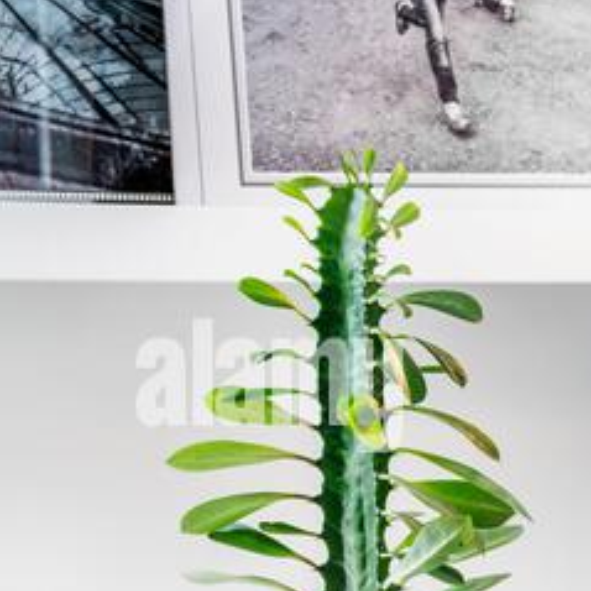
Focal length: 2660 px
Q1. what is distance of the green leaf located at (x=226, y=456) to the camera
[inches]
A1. The depth is 37.3 in.

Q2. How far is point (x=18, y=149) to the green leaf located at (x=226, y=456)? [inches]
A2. Close to 5.4 in.

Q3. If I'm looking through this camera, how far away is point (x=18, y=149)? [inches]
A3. 38.2 in.

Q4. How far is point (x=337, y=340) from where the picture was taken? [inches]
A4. 36.8 in from the camera.

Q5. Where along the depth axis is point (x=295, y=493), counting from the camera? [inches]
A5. Close to 44.1 in.

